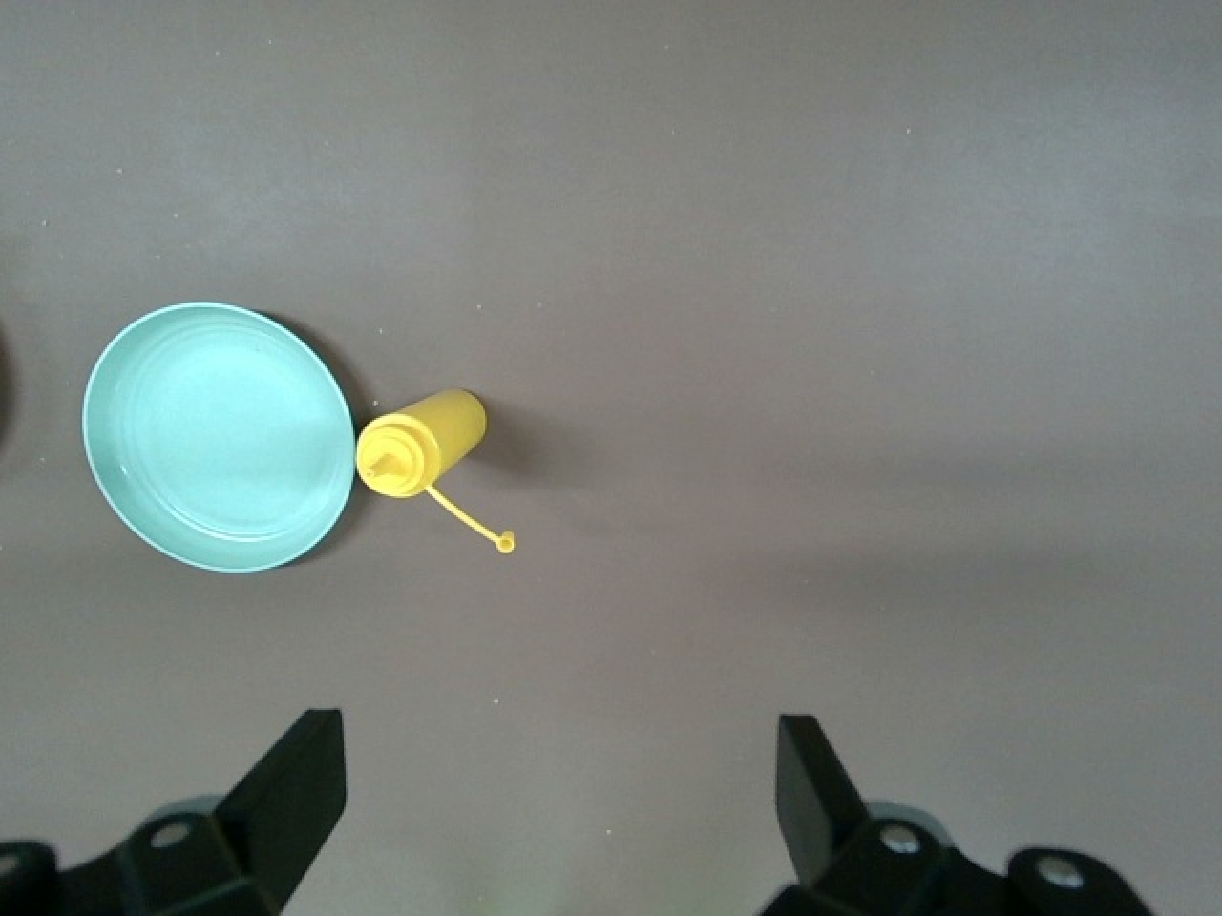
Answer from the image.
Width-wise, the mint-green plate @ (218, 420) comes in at 19.9 cm.
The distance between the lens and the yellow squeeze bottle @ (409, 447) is 40.2 cm.
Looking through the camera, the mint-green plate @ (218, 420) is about 54.7 cm away.
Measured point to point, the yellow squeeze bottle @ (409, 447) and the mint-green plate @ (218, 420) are 23.6 cm apart.
